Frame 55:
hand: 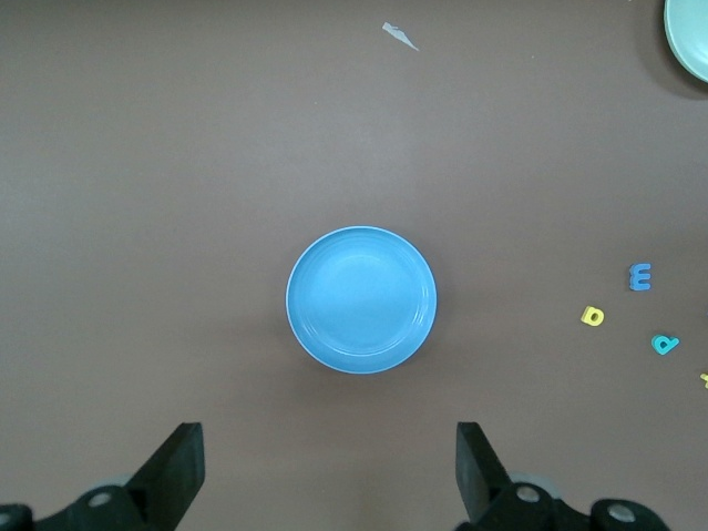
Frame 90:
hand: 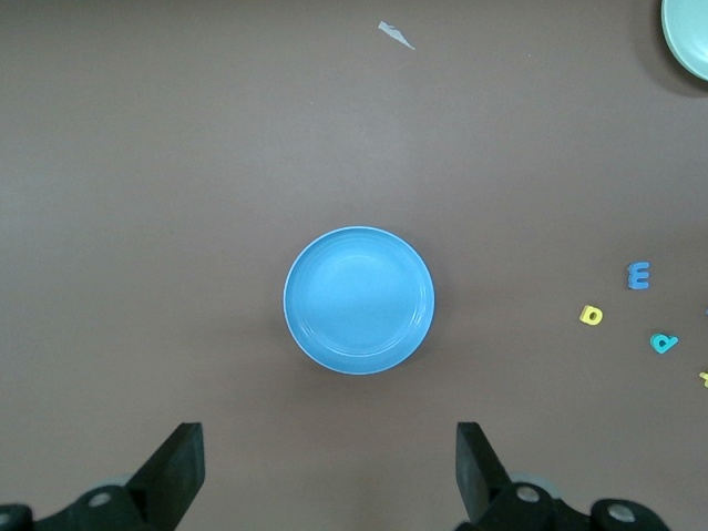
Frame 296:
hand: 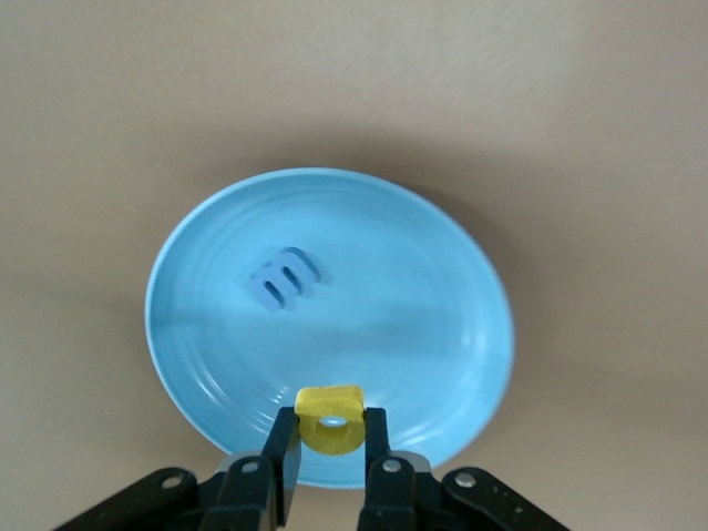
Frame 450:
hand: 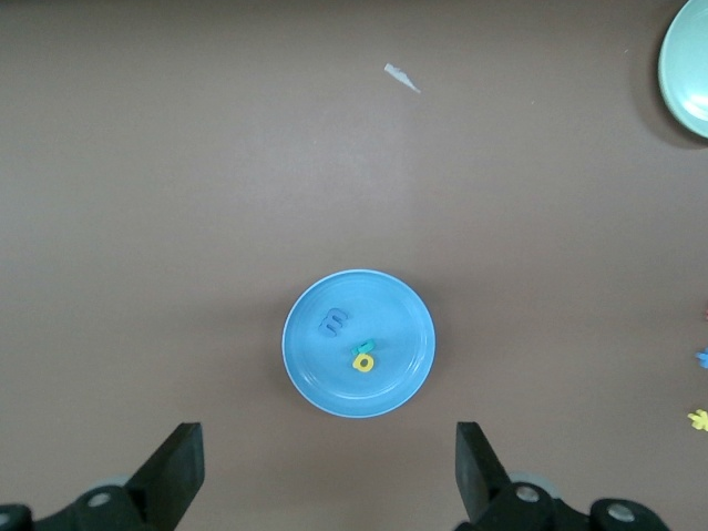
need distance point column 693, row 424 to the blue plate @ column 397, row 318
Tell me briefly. Roughly 46.4 cm in a straight line.
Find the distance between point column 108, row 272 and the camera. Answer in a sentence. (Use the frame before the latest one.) The camera is 25.4 cm from point column 108, row 272.
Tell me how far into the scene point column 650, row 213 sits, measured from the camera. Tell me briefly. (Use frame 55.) Estimated at 57.3 cm.
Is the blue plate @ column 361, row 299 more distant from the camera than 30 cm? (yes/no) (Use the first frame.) yes
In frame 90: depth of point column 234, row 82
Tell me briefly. Depth: 55.6 cm.
